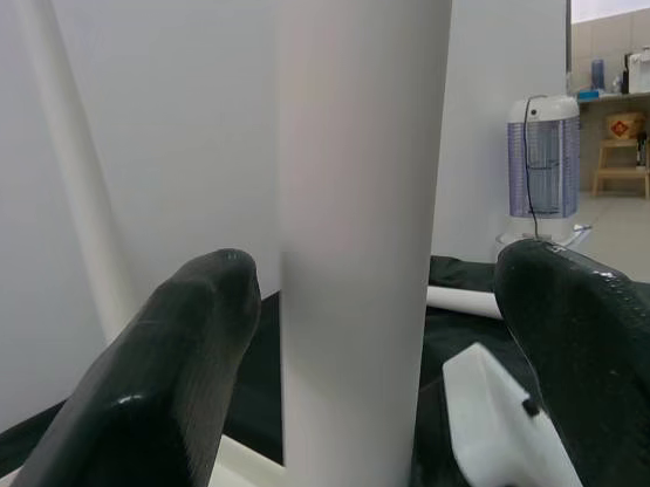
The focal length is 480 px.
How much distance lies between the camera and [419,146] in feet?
0.31

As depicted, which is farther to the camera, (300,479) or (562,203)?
(562,203)

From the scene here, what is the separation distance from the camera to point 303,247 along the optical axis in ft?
0.32

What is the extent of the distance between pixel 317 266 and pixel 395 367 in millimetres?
29

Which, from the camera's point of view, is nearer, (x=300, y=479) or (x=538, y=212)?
(x=300, y=479)

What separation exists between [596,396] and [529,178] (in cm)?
101.2

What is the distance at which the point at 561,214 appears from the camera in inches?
37.98

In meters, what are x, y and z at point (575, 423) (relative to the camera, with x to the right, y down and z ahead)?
(0.039, 0.028, 0.073)

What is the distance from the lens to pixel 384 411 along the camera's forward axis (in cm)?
10.6

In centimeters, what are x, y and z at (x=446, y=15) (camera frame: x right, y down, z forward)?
(2.4, -4.6, 9.3)

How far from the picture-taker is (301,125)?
0.303ft

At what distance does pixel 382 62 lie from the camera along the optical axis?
86mm

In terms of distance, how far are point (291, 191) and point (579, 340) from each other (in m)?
0.06

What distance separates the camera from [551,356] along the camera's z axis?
81 millimetres

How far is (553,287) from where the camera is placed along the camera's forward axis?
0.08 meters

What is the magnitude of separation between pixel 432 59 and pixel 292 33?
27 millimetres

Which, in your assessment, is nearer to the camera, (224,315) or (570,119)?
(224,315)

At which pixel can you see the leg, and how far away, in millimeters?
(360, 245), 94 millimeters
